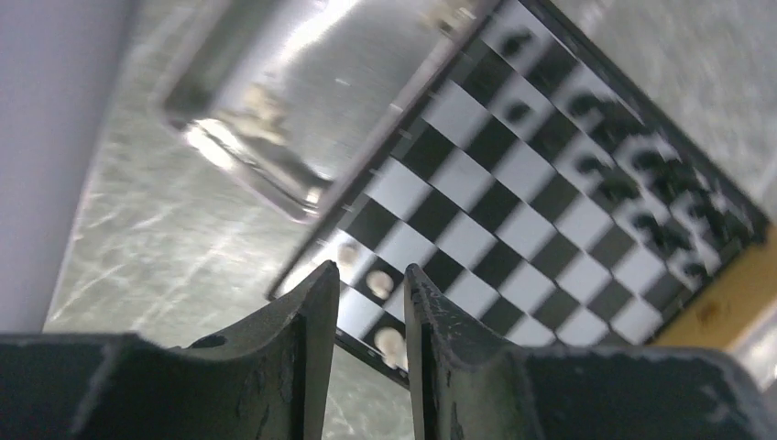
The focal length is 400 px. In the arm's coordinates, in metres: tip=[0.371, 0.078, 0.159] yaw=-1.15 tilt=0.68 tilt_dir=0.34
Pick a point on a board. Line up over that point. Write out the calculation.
Board: at (535, 188)
Going straight down, the gripper lands at: (367, 207)
Error right in the image ≈ 0.120 m
Error up in the image ≈ 0.014 m
Image right, in the arm's axes = (cos(yaw), sin(yaw)) = (cos(-1.15), sin(-1.15)) = (0.408, -0.913)
Image up, in the arm's axes = (-sin(yaw), cos(yaw)) = (0.913, 0.408)
Move = error right × image right + error up × image up = 0.120 × (0.408, -0.913) + 0.014 × (0.913, 0.408) = (0.062, -0.104) m
Goal = tip + move = (0.371, 0.078) + (0.062, -0.104) = (0.433, -0.026) m
Distance to move = √(0.062² + (-0.104)²) = 0.121 m
Lined up before the move (within 0.02 m)? 0.121 ≥ 0.02, so no
